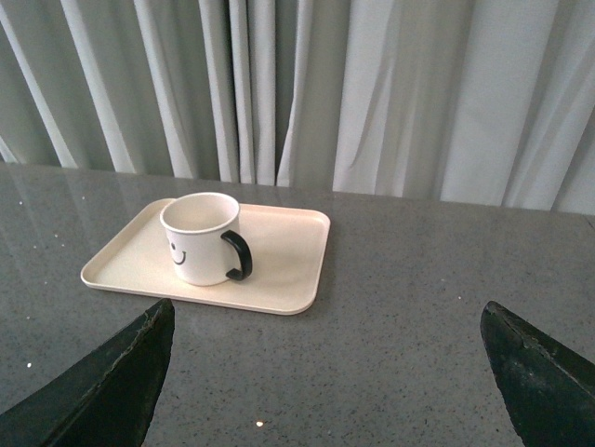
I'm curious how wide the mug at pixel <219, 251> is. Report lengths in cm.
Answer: 8.6 cm
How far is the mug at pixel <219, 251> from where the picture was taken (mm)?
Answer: 432 mm
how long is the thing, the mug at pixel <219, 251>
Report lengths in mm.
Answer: 122 mm
